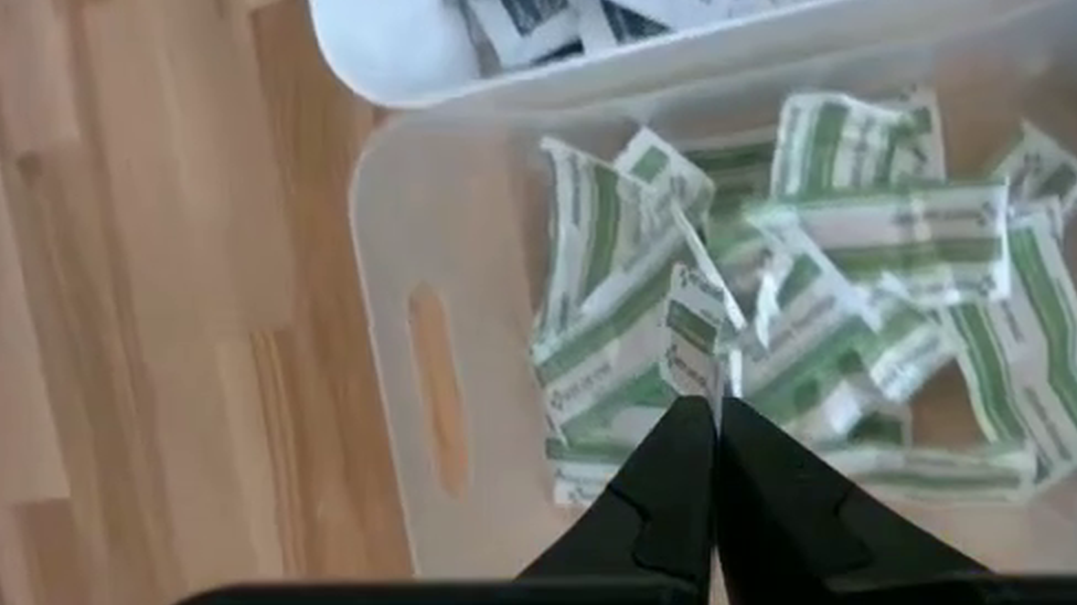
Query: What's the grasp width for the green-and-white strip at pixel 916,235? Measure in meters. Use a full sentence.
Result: The breadth of the green-and-white strip at pixel 916,235 is about 0.029 metres.
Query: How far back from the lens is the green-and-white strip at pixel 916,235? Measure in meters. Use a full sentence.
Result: The picture puts the green-and-white strip at pixel 916,235 at a depth of 0.188 metres.
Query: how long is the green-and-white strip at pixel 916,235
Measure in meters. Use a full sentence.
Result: The real-world length of the green-and-white strip at pixel 916,235 comes to approximately 0.047 metres.
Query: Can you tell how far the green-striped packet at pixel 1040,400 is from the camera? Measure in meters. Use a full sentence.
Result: The depth at the green-striped packet at pixel 1040,400 is 0.199 metres.
